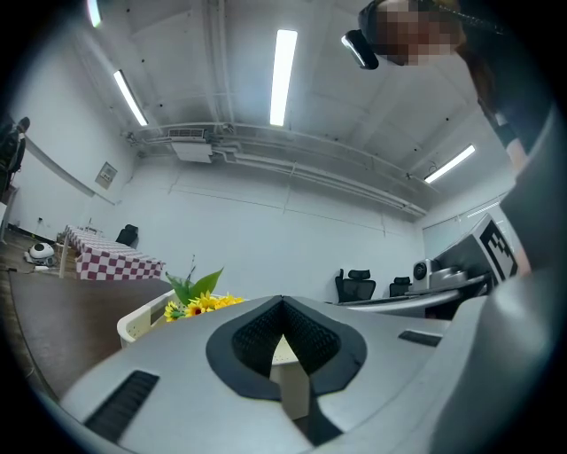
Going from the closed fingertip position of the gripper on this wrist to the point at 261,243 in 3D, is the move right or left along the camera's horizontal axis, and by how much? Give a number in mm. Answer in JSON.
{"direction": "left", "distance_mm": 387}

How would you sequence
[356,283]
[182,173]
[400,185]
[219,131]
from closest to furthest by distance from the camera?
1. [356,283]
2. [219,131]
3. [182,173]
4. [400,185]

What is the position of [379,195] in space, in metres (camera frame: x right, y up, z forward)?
(2.068, 0.674, 2.483)

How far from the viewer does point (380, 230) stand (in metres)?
2.752

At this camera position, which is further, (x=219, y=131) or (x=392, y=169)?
(x=392, y=169)

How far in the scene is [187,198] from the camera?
235.7 centimetres

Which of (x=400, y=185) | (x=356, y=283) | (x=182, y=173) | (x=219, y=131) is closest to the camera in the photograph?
(x=356, y=283)

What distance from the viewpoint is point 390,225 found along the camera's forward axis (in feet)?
9.344

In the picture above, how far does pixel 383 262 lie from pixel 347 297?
1.445 meters

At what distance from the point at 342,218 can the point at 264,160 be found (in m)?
1.913

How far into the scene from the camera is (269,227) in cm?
240.9

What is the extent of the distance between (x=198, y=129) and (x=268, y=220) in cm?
212.7

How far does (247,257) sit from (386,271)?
9.697 feet

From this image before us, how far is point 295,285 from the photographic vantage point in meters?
2.174

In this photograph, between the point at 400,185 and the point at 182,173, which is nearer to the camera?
the point at 182,173

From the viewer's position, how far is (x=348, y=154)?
2.542m

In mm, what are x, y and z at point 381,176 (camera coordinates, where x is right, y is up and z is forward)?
(2506, 1302, 2861)

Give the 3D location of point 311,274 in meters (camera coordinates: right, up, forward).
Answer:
(0.493, -0.843, 2.262)

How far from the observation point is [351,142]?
238.8 cm

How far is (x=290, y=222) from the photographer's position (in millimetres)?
2491

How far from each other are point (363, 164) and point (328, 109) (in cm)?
132.3

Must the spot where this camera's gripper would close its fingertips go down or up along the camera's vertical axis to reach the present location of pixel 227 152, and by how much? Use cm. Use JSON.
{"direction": "up", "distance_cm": 146.8}

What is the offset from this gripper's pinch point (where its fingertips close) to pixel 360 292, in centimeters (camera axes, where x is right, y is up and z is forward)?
(110.6, -89.9, 156.9)

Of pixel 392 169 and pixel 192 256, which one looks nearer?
pixel 192 256

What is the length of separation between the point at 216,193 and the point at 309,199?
188.4 cm

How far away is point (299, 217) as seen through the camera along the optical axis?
254.2cm

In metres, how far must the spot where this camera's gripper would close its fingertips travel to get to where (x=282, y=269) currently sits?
2.222
